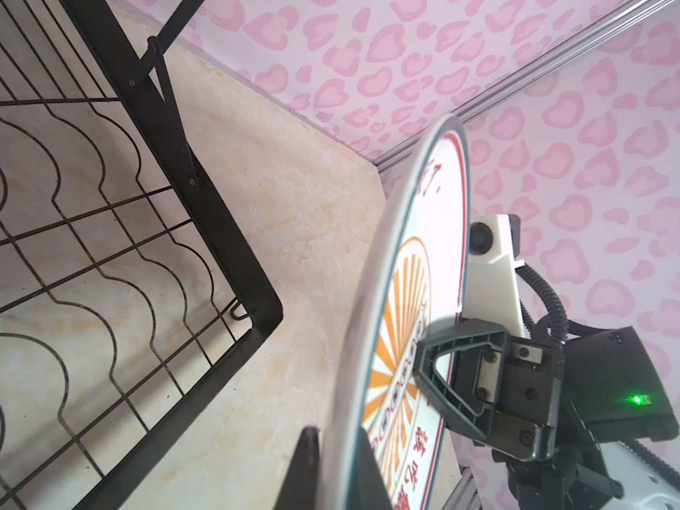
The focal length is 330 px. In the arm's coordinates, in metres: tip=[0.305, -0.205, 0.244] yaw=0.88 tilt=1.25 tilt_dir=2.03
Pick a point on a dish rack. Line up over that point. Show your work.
Dish rack: pixel (77, 302)
Going straight down, the gripper lands at: (69, 468)
Offset right in the image ≈ -0.034 m (measured parallel to the ground, though from here the point appears right of the landing spot)
Offset up in the image ≈ 0.102 m
Image right, in the arm's axes = (cos(yaw), sin(yaw)) = (cos(0.88), sin(0.88)) = (0.637, 0.771)
Image up, in the arm's axes = (-sin(yaw), cos(yaw)) = (-0.771, 0.637)
Move = offset right * image right + offset up * image up = -0.034 * (0.637, 0.771) + 0.102 * (-0.771, 0.637) = (-0.100, 0.039) m
Goal = tip + move = (0.305, -0.205) + (-0.100, 0.039) = (0.205, -0.166) m
Length of the move = sqrt((-0.100)^2 + 0.039^2) = 0.107 m
Already lined up (within 0.02 m)? 0.107 >= 0.02, so no
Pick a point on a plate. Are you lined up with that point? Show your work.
Plate: pixel (408, 295)
Going straight down, the gripper lands at: (69, 468)
Offset right in the image ≈ 0.045 m
Offset up in the image ≈ 0.060 m
Image right, in the arm's axes = (cos(yaw), sin(yaw)) = (cos(0.88), sin(0.88)) = (0.637, 0.771)
Image up, in the arm's axes = (-sin(yaw), cos(yaw)) = (-0.771, 0.637)
Move = offset right * image right + offset up * image up = 0.045 * (0.637, 0.771) + 0.060 * (-0.771, 0.637) = (-0.018, 0.073) m
Goal = tip + move = (0.305, -0.205) + (-0.018, 0.073) = (0.287, -0.132) m
Length of the move = sqrt((-0.018)^2 + 0.073^2) = 0.075 m
Lined up (within 0.02 m)? 0.075 >= 0.02, so no
